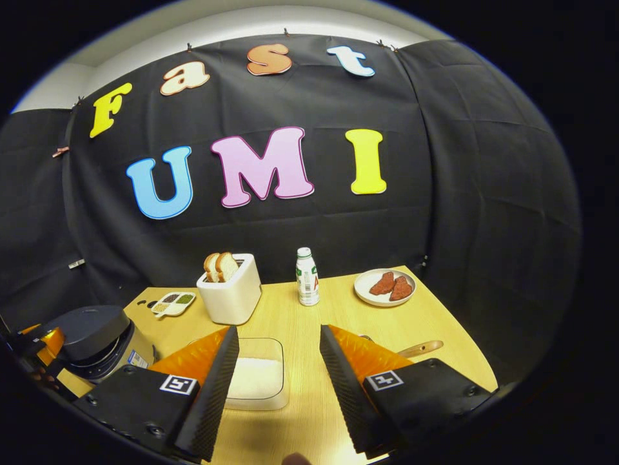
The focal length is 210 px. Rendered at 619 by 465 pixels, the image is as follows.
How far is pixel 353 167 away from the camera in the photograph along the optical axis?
2.741ft

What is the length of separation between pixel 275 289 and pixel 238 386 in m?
0.475

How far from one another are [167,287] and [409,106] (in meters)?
1.601

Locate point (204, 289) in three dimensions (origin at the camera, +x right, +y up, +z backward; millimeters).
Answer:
(-281, -175, -491)

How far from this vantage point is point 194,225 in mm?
756

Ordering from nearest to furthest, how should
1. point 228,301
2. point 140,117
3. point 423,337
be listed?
point 423,337 → point 228,301 → point 140,117

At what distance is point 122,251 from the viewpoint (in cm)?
65.0

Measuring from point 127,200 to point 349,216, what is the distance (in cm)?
99.6

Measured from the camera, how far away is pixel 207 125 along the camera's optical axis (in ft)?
2.180

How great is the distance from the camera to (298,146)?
770 millimetres

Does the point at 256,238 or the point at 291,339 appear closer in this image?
the point at 291,339

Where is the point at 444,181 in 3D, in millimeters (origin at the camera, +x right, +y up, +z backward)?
(687, 287, -845)

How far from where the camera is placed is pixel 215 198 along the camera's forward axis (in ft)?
2.463

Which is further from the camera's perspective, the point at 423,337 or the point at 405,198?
the point at 405,198

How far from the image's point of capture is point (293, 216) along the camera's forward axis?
83.6 centimetres

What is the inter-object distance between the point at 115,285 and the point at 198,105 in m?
1.067

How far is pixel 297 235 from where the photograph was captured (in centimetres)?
86.0

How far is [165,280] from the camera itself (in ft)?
2.523

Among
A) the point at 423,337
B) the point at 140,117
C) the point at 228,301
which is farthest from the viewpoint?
the point at 140,117

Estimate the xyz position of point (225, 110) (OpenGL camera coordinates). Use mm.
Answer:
(-318, 573, -661)

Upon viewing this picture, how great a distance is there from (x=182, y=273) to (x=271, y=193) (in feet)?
1.867

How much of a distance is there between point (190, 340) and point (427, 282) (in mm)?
1153
